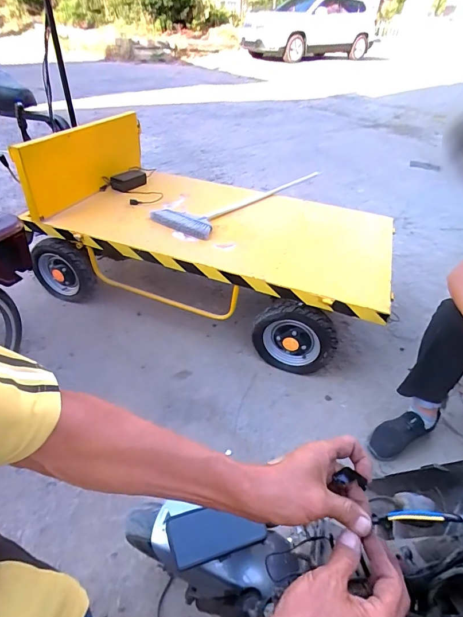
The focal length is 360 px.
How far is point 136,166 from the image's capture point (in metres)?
1.660

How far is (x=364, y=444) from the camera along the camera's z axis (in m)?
1.194

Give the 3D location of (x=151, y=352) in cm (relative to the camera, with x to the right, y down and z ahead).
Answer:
(-32.1, 17.4, 142.3)

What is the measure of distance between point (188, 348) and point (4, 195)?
5.235 ft

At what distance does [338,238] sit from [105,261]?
107.0 centimetres

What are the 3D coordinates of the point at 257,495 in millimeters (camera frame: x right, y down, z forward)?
(25, 183, 354)

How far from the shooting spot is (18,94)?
1322mm

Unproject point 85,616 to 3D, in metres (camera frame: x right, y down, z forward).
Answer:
(-0.149, 0.313, 0.365)

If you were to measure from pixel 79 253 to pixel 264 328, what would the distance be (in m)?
0.805

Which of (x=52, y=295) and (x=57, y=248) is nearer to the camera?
(x=57, y=248)

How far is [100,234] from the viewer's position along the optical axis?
1.342 meters

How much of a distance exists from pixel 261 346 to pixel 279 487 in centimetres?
104.1

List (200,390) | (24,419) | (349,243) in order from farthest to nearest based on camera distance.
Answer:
1. (349,243)
2. (200,390)
3. (24,419)

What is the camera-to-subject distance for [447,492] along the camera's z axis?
0.438m

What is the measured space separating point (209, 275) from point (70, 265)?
25.13 inches

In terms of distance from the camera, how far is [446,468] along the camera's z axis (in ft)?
1.384

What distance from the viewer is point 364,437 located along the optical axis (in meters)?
1.214

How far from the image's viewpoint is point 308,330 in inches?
50.57

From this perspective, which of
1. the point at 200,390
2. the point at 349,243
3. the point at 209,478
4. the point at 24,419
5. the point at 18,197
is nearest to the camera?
the point at 24,419

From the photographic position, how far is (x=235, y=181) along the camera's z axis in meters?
2.753

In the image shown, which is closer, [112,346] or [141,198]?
[112,346]

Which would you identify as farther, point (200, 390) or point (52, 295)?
point (52, 295)

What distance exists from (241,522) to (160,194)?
1367 mm
